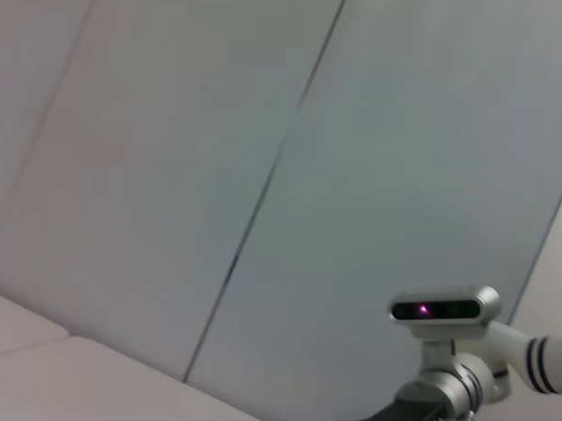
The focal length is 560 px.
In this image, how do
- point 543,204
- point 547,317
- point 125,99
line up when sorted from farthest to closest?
1. point 547,317
2. point 125,99
3. point 543,204

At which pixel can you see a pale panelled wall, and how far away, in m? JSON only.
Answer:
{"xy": [268, 174], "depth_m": 0.844}

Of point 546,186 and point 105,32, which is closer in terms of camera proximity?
point 546,186

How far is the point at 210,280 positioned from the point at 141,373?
0.160 meters

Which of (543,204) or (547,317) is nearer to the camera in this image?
(543,204)

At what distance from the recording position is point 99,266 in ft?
2.846

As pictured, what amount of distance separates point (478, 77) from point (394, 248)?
0.888 feet

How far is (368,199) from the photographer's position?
0.817 m

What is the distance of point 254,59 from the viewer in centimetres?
86.2

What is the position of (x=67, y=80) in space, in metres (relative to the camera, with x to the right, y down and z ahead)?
(-0.339, -0.207, 0.903)

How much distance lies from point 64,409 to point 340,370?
14.61 inches

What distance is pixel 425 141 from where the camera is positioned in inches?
31.98

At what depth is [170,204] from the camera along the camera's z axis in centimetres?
86.1

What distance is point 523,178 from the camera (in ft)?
2.586

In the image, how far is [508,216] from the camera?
2.582 feet

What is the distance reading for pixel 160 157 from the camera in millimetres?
870

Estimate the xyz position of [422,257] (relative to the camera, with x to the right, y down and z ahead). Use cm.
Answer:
(20.0, 6.7, 79.8)

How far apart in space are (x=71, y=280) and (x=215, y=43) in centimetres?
42.8
